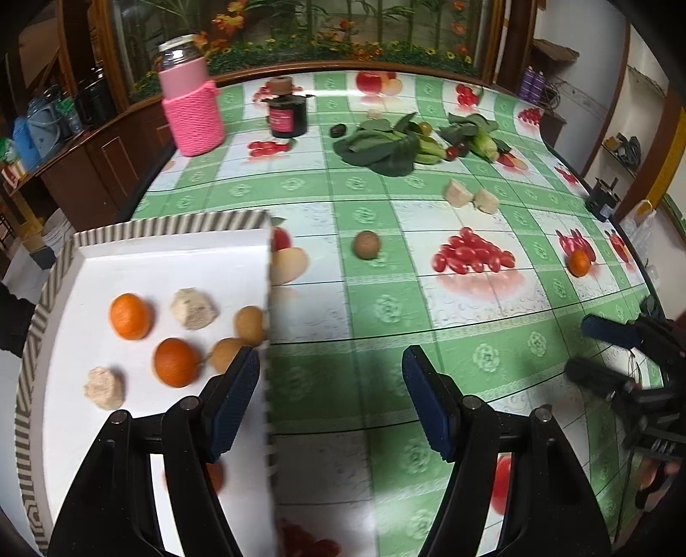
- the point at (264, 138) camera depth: 341 millimetres
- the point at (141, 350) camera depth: 153 millimetres
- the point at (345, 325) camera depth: 179 millimetres
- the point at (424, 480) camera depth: 117 millimetres
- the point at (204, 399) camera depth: 76 millimetres
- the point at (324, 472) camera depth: 123 millimetres
